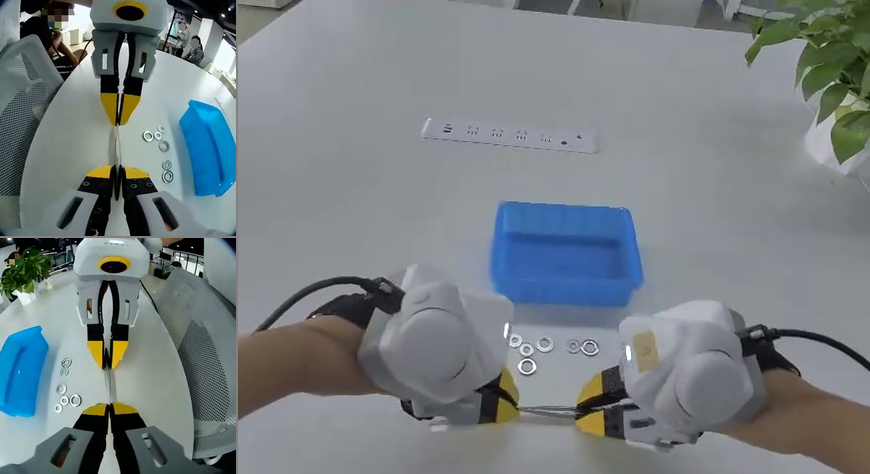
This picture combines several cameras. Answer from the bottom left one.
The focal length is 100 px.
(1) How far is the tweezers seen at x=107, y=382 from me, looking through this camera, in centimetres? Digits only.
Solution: 15.1
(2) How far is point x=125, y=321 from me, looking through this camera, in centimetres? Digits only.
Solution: 12.9
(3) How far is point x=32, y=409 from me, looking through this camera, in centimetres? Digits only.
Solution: 10.6
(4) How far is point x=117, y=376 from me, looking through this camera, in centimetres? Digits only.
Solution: 15.7
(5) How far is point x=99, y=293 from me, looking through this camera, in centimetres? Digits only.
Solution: 11.1
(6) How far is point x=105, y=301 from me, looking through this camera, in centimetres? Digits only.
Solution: 29.8
